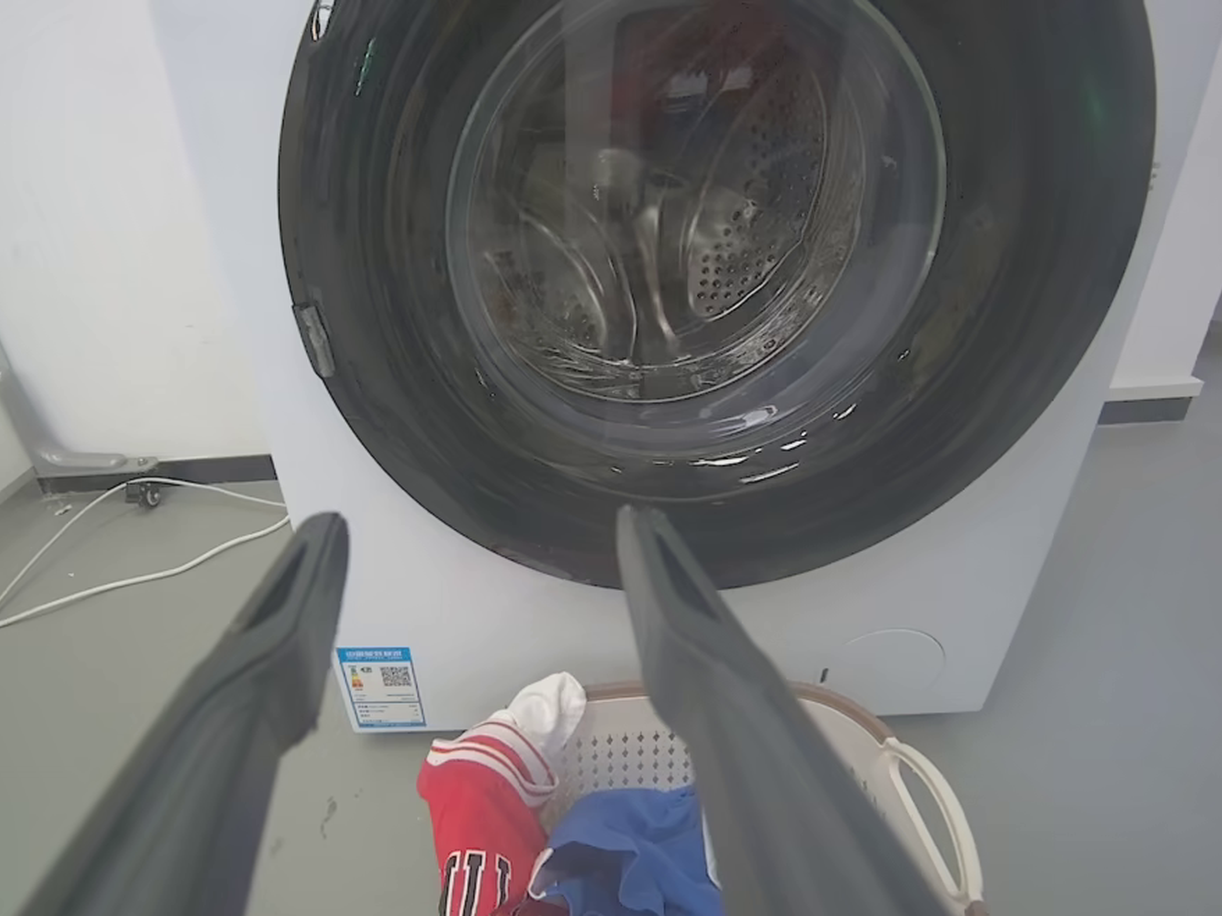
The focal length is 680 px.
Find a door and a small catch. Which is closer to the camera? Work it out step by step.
Door: at (714, 279), depth ≈ 48.9 cm
Small catch: at (315, 338), depth ≈ 43.4 cm
Comparison: 43.4 < 48.9
Closer to the camera: small catch
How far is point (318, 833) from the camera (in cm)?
63.3
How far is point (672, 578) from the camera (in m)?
0.081
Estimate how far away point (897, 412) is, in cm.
45.1
